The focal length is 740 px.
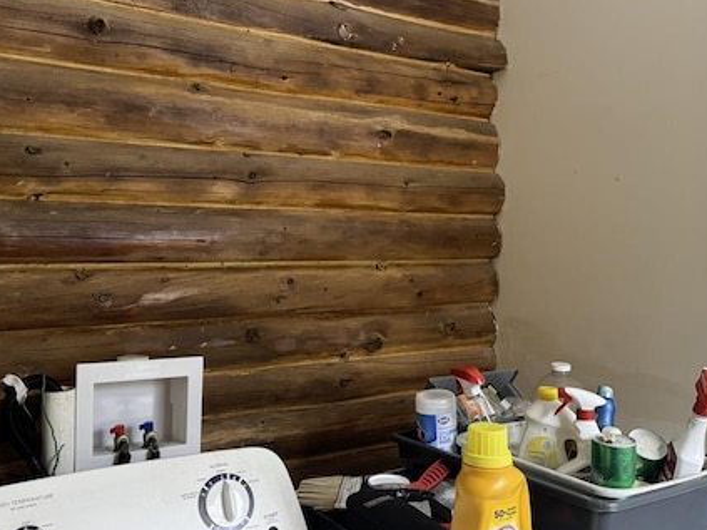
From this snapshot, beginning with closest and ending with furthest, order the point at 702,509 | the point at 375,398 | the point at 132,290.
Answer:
the point at 702,509, the point at 132,290, the point at 375,398

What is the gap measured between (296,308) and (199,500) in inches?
23.3

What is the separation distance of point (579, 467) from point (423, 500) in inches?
11.4

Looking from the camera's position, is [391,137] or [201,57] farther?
[391,137]

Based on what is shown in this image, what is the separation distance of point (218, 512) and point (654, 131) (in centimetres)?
126

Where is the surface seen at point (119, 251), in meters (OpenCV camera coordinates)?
(-0.48, -0.03, 1.56)

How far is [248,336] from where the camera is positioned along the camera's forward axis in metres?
1.71

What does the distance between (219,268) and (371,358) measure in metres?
0.48

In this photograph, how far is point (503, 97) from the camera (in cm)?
212

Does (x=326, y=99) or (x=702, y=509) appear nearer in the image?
(x=702, y=509)

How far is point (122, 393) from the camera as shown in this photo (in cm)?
147

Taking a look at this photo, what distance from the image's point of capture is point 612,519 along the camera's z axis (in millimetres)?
1200

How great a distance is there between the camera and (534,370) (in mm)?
2005

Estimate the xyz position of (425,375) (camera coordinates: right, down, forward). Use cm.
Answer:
(19, 30, 200)

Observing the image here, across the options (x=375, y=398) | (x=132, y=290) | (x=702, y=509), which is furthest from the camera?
(x=375, y=398)

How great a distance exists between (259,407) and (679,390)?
0.95 meters

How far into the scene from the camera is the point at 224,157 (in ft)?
5.46

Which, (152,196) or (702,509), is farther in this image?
(152,196)

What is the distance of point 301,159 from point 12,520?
0.97 metres

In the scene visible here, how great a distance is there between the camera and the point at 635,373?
1.74 m

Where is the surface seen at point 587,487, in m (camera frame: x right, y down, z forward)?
(0.39, 0.37, 1.23)

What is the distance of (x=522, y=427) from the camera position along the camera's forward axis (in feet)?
4.83

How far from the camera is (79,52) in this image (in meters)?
1.50
